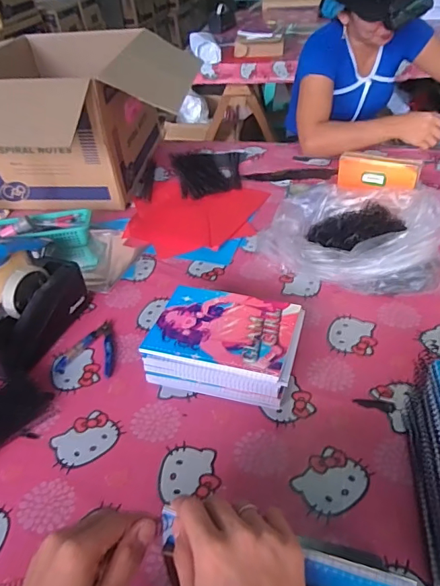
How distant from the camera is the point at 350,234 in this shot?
81.4 centimetres

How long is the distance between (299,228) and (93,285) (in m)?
0.411

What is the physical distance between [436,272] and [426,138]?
18.08 inches

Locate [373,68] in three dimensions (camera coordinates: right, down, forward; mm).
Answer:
(434, -634, 1278)

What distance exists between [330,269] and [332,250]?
0.034 metres

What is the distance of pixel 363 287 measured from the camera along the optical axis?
79.1 cm

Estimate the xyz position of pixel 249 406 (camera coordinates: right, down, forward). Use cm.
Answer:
(4.2, 15.9, 63.0)

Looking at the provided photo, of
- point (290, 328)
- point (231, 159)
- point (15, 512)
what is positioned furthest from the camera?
point (231, 159)

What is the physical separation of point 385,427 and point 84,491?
0.391 m

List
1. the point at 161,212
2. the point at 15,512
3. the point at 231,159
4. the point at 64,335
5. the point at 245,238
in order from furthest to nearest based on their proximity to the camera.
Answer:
1. the point at 231,159
2. the point at 161,212
3. the point at 245,238
4. the point at 64,335
5. the point at 15,512

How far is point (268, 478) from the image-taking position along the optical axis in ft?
1.813

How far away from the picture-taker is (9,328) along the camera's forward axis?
68.7cm

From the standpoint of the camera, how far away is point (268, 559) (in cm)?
31.8

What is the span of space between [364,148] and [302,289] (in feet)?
1.942

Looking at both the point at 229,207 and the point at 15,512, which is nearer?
the point at 15,512

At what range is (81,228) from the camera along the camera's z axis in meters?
0.964

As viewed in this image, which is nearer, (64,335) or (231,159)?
(64,335)

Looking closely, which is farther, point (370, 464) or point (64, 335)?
point (64, 335)

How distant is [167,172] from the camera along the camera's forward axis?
1.212 m

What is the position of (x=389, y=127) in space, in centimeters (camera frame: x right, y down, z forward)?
(44.4, -43.3, 118.2)

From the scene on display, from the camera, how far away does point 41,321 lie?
28.06 inches

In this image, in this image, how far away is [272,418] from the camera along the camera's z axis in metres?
0.614

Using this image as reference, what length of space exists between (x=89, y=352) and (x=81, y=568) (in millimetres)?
431
